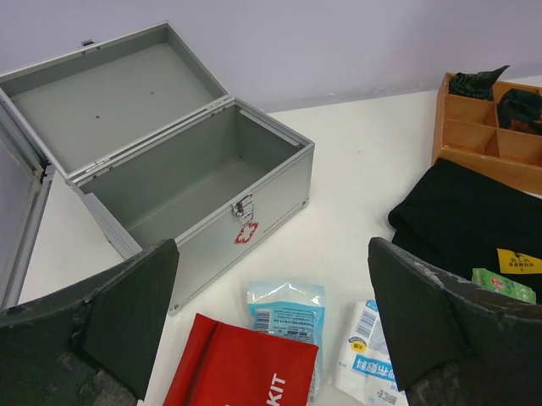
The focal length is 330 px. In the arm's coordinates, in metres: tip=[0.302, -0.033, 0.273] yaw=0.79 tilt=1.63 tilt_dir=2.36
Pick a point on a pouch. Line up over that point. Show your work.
Pouch: pixel (241, 372)
Spot straight below the gripper: (277, 382)
Gap right in the picture ≈ -0.035 m
Gap up in the picture ≈ 0.009 m
Picture right, in the arm's axes = (cos(yaw), sin(yaw)) = (cos(0.79), sin(0.79)) = (0.704, 0.710)
Picture up, in the arm's axes = (-sin(yaw), cos(yaw)) = (-0.710, 0.704)
Move = gap right × picture right + gap up × picture up = -0.035 × (0.704, 0.710) + 0.009 × (-0.710, 0.704) = (-0.031, -0.019) m
Target = tip + move = (0.302, -0.033) + (-0.031, -0.019) = (0.271, -0.052) m
Distance to move = √((-0.031)² + (-0.019)²) = 0.036 m
Already lined up (within 0.02 m)? 0.036 ≥ 0.02, so no
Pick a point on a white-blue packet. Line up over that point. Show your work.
White-blue packet: pixel (366, 355)
Spot straight below the gripper: (277, 382)
Gap right in the picture ≈ 0.094 m
Gap up in the picture ≈ 0.030 m
Picture right, in the arm's axes = (cos(yaw), sin(yaw)) = (cos(0.79), sin(0.79)) = (0.704, 0.710)
Picture up, in the arm's axes = (-sin(yaw), cos(yaw)) = (-0.710, 0.704)
Move = gap right × picture right + gap up × picture up = 0.094 × (0.704, 0.710) + 0.030 × (-0.710, 0.704) = (0.045, 0.088) m
Target = tip + move = (0.302, -0.033) + (0.045, 0.088) = (0.347, 0.055) m
Distance to move = √(0.045² + 0.088²) = 0.099 m
Already lined up (within 0.02 m)? 0.099 ≥ 0.02, so no
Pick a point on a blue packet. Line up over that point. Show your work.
Blue packet: pixel (285, 311)
Spot straight below the gripper: (277, 382)
Gap right in the picture ≈ 0.010 m
Gap up in the picture ≈ 0.079 m
Picture right, in the arm's axes = (cos(yaw), sin(yaw)) = (cos(0.79), sin(0.79)) = (0.704, 0.710)
Picture up, in the arm's axes = (-sin(yaw), cos(yaw)) = (-0.710, 0.704)
Move = gap right × picture right + gap up × picture up = 0.010 × (0.704, 0.710) + 0.079 × (-0.710, 0.704) = (-0.049, 0.063) m
Target = tip + move = (0.302, -0.033) + (-0.049, 0.063) = (0.253, 0.030) m
Distance to move = √((-0.049)² + 0.063²) = 0.080 m
Already lined up (within 0.02 m)? 0.080 ≥ 0.02, so no
